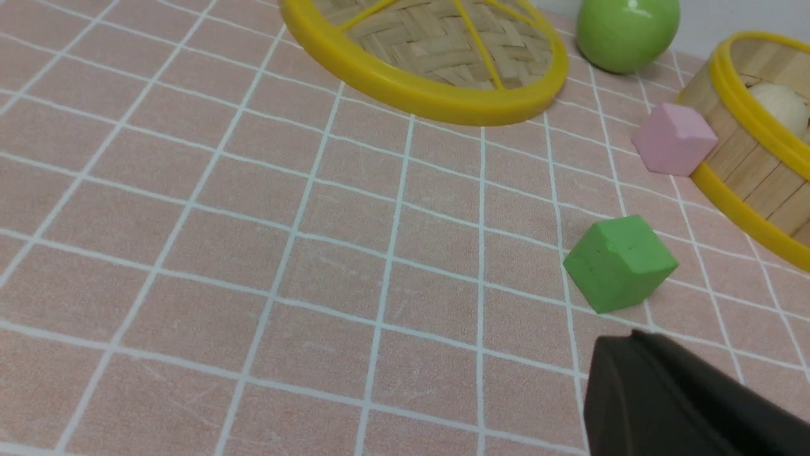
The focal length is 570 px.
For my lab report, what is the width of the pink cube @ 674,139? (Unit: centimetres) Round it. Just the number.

5

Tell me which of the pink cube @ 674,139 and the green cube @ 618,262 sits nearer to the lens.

green cube

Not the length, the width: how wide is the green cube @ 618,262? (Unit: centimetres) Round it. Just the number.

5

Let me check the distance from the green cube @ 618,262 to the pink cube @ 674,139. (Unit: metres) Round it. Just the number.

0.15

